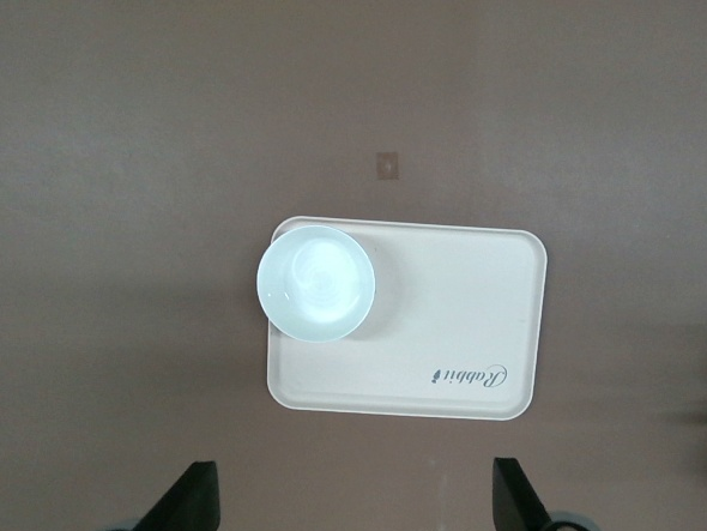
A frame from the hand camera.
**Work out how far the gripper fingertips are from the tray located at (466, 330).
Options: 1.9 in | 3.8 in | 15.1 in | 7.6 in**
15.1 in

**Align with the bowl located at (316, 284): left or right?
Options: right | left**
left

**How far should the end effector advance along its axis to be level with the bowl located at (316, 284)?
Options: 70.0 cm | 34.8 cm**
34.8 cm

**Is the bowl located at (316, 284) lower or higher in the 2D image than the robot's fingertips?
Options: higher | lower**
higher

